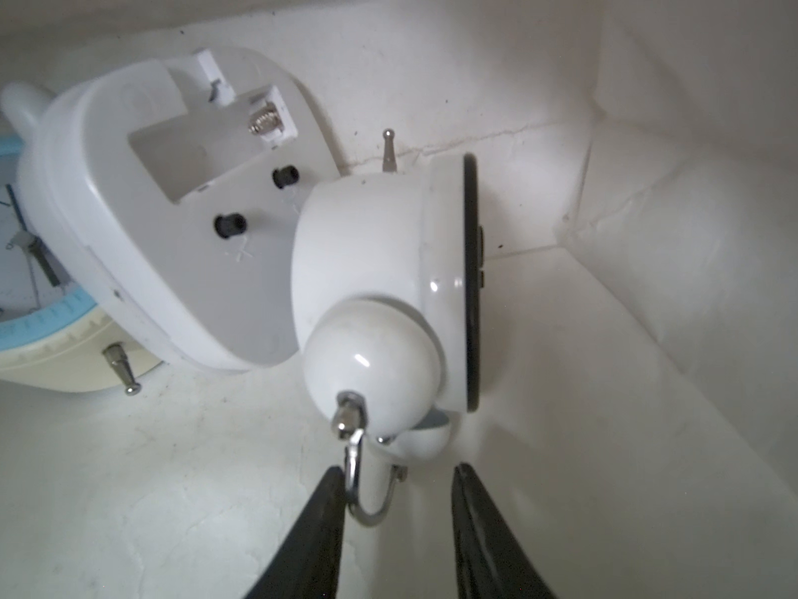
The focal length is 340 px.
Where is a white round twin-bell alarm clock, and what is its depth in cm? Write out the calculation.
Pixel: (244, 256)
Edges: (183, 365), (308, 105)
Size in pixels = sqrt((308 - 183)^2 + (365 - 105)^2) = 288 px
Physical size: about 9.4 cm
Distance from the camera = focal length * physical size / size in pixels = 340 * 9.4 / 288 = 11.1 cm
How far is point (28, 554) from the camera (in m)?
0.105
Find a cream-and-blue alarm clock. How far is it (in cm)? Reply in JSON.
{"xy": [14, 323], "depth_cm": 9.9}
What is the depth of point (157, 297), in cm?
8.8
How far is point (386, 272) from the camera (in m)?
0.081
